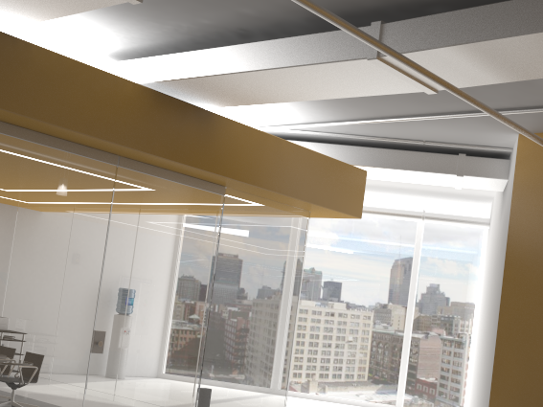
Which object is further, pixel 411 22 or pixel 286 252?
pixel 286 252

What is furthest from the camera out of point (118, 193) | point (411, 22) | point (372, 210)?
point (372, 210)

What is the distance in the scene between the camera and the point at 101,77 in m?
8.83

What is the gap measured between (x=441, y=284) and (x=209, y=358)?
947 cm

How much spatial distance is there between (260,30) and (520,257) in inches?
183

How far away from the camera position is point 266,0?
7.75 m

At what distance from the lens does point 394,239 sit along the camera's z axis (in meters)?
19.3

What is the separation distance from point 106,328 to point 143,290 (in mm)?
652

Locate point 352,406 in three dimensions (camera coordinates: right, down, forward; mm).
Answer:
(1810, 4512, 18577)

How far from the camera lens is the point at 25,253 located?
8719 mm

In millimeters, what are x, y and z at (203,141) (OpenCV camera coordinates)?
(-780, -711, 9889)

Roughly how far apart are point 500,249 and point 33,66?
277 inches

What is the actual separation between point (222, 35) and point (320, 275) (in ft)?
36.9

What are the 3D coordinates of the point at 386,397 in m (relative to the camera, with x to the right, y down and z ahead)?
(2.58, 4.36, 18.75)

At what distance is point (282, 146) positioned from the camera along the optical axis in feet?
35.9

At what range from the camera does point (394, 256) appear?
1923 cm

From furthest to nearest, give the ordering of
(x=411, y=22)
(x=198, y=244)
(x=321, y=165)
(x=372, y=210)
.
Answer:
1. (x=372, y=210)
2. (x=321, y=165)
3. (x=198, y=244)
4. (x=411, y=22)

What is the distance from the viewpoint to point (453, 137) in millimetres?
11801

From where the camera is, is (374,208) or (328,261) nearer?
(374,208)

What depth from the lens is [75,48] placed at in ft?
32.9

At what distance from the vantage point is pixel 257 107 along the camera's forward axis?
1164 centimetres

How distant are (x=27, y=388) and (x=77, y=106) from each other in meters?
2.92
